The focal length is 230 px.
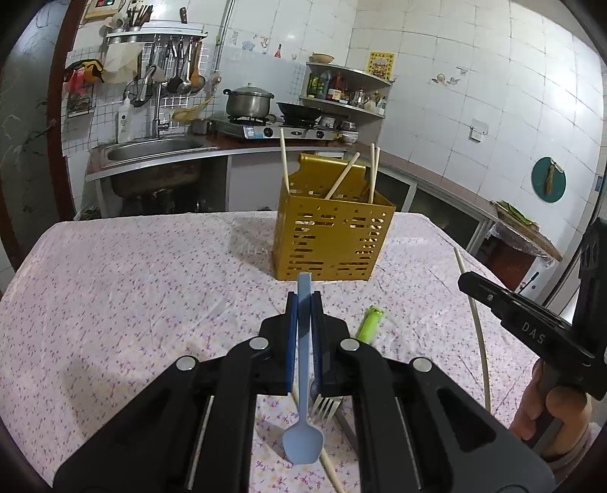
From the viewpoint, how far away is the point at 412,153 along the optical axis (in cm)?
173.0

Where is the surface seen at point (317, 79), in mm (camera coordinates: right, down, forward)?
(117, -1341, 1610)

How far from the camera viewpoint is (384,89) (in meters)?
1.656

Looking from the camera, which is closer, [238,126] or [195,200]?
[238,126]

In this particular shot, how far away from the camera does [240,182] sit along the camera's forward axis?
3.636ft

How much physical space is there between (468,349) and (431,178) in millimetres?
1363

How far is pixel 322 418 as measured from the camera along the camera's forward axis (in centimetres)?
17.6

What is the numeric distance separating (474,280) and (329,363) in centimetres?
16.8

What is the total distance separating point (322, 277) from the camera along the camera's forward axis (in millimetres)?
349

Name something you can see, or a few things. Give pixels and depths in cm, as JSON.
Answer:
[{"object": "metal fork", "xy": [324, 408], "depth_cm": 18.6}, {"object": "light blue spoon", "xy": [304, 379], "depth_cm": 10.3}, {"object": "green utensil", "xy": [370, 324], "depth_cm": 27.5}, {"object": "gold perforated utensil holder", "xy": [329, 237], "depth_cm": 31.1}]

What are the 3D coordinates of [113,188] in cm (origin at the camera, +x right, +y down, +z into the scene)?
(-78.4, -22.0, 71.7)

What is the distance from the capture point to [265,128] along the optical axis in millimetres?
1070

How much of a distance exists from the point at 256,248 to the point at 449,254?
0.452 m

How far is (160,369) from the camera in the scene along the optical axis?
180 mm

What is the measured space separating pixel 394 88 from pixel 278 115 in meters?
1.054

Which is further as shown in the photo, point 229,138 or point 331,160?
point 229,138

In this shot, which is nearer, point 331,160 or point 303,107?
point 331,160

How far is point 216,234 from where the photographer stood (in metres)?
0.391
